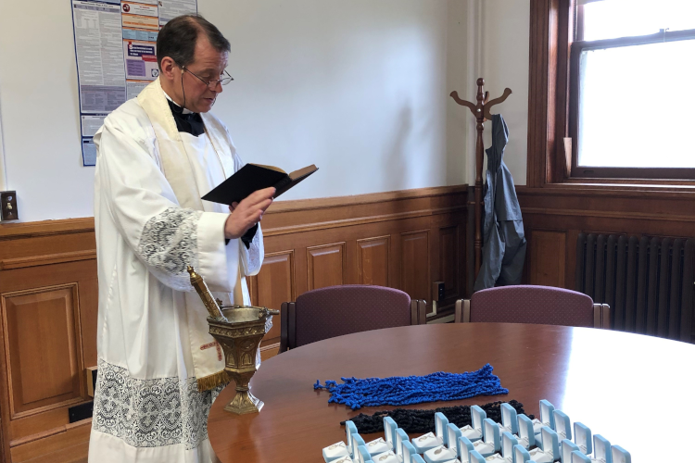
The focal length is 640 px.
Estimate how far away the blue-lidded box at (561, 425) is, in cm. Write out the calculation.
Edge pixels: (556, 409), (560, 442)
True size ≈ 5.9 cm
Size in pixels = sqrt((560 - 556)^2 + (442 - 409)^2) = 33 px
Depth = focal length * true size / size in pixels = 640 * 5.9 / 33 = 114.4 cm
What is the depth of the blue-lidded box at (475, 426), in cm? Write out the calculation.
Edge pixels: (482, 408), (468, 439)
True size ≈ 6.1 cm
Size in pixels = sqrt((482 - 468)^2 + (439 - 408)^2) = 34 px
Depth = focal length * true size / size in pixels = 640 * 6.1 / 34 = 114.8 cm
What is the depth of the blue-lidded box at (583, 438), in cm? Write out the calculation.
Edge pixels: (582, 423), (583, 453)
True size ≈ 5.2 cm
Size in pixels = sqrt((583 - 582)^2 + (453 - 423)^2) = 30 px
Depth = focal length * true size / size in pixels = 640 * 5.2 / 30 = 110.9 cm
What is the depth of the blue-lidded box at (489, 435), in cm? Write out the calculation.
Edge pixels: (486, 418), (486, 456)
True size ≈ 6.7 cm
Size in pixels = 456 - 418 = 38 px
Depth = focal length * true size / size in pixels = 640 * 6.7 / 38 = 112.8 cm
